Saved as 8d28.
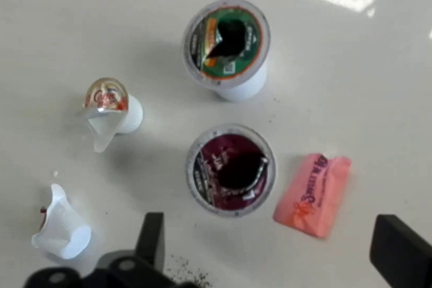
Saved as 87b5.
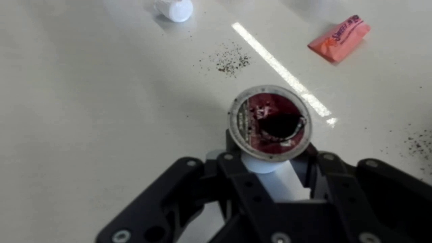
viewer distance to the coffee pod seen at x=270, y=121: 14.8 cm
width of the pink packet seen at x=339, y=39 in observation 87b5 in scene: 2.9 cm
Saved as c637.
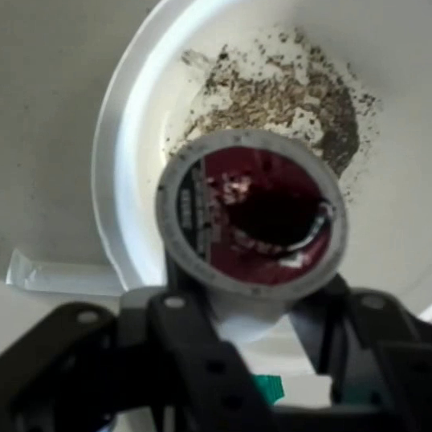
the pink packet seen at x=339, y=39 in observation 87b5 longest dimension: 5.1 cm
